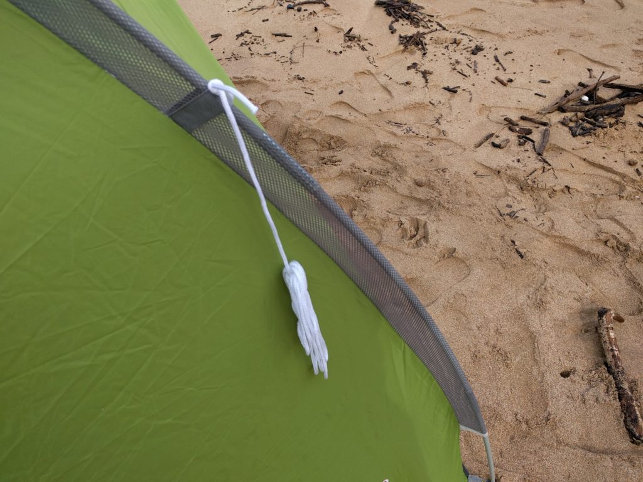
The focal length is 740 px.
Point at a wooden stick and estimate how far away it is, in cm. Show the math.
Position in the image: (577, 95)
Opposite edges: (539, 113), (618, 75)
Size in pixels = √((618 - 539)² + (113 - 75)²) = 88 px
Physical size ≈ 18.7 cm
Depth = focal length × physical size / size in pixels = 740 × 18.7 / 88 = 157.2 cm
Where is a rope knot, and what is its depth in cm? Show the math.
Position in the image: (290, 268)
Opposite edges: (215, 78), (326, 376)
Size in pixels = √((326 - 215)² + (376 - 78)²) = 318 px
Physical size ≈ 29.4 cm
Depth = focal length × physical size / size in pixels = 740 × 29.4 / 318 = 68.4 cm
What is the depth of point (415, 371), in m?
0.840
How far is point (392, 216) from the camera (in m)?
1.311
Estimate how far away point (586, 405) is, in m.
1.038
